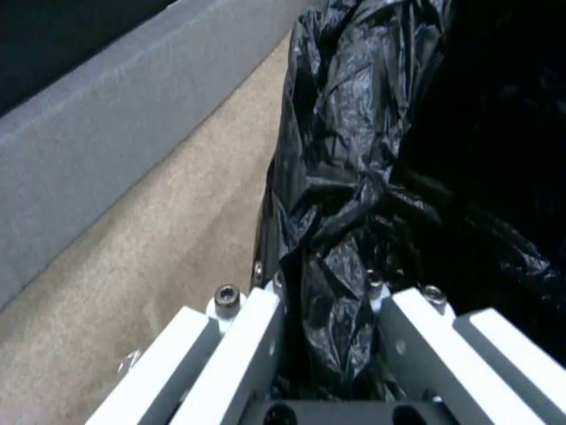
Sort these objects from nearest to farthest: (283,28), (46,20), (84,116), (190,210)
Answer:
(46,20)
(84,116)
(190,210)
(283,28)

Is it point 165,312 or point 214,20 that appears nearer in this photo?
point 165,312

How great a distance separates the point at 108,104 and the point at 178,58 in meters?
0.133

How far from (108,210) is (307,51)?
465 millimetres

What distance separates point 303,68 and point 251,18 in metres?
0.570

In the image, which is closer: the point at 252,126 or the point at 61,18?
the point at 61,18

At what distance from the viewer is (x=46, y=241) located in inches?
15.45

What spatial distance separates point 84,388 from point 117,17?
365mm

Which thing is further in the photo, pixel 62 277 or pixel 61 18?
pixel 62 277

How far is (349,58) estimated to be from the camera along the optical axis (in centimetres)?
11.6

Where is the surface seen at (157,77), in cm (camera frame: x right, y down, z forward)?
(-19.7, -15.9, 45.2)

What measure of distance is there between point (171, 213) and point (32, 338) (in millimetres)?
224

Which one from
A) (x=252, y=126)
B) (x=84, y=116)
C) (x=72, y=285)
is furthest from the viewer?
(x=252, y=126)

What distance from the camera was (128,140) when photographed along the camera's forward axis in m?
0.451

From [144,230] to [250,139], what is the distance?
0.253m

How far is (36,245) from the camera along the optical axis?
0.381m

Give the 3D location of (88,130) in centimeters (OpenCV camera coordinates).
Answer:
(-26.1, -8.2, 38.2)

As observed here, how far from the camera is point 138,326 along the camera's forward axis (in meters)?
0.406

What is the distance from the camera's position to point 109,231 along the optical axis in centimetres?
46.6

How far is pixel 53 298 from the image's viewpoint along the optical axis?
0.406 meters

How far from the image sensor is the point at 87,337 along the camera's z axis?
38.9 cm

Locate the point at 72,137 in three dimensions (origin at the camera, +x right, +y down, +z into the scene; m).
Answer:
(-0.270, -0.071, 0.366)

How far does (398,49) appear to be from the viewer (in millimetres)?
116
